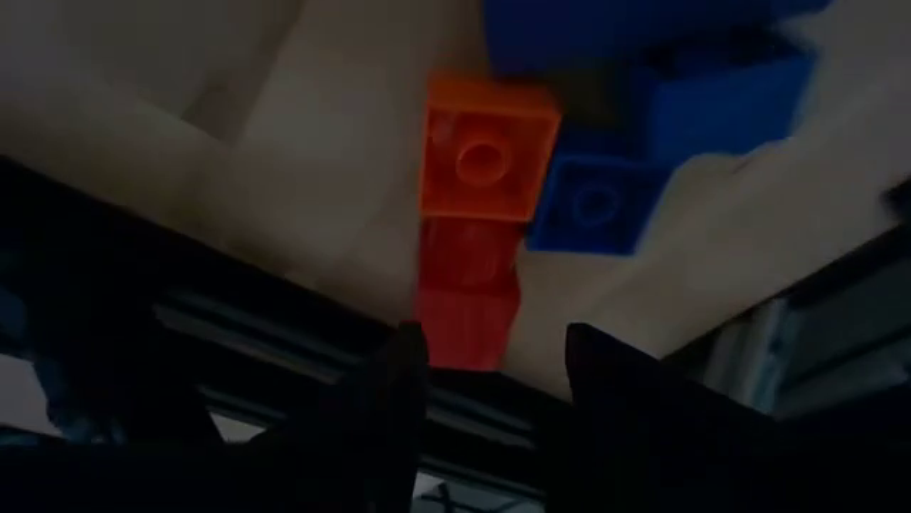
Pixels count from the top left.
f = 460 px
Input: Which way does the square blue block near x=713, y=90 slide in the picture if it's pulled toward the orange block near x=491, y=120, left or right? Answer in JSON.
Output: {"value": "left"}
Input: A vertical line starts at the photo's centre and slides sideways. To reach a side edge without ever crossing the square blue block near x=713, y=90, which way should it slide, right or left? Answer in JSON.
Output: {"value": "left"}
